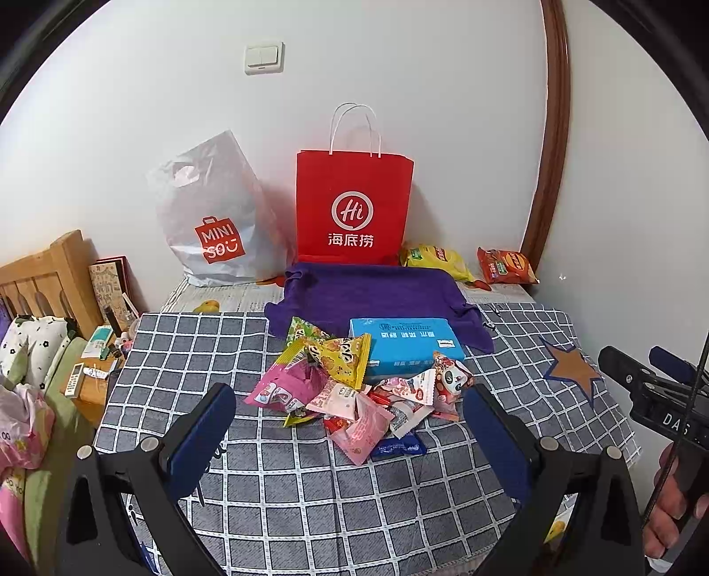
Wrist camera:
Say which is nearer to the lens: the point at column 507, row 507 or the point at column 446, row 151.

I'd say the point at column 507, row 507.

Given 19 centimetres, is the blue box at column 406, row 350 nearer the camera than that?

No

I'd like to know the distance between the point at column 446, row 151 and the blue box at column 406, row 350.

approx 53.1 centimetres

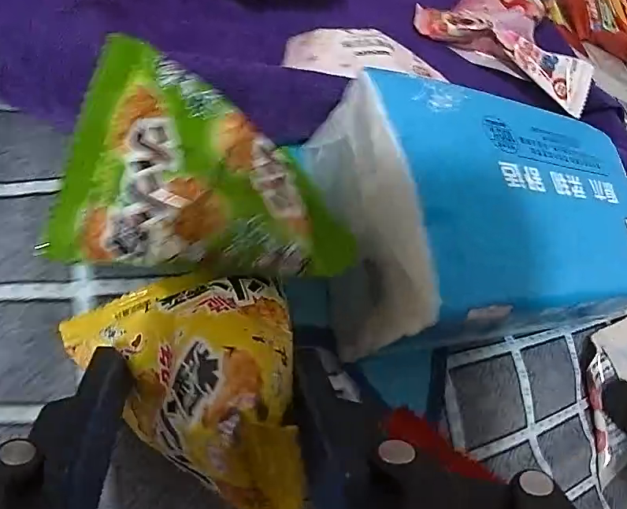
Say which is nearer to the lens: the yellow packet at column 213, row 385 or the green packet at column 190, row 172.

I'd say the yellow packet.

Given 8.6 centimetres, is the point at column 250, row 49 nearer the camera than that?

No

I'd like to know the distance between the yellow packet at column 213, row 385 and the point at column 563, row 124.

approx 17.9 centimetres

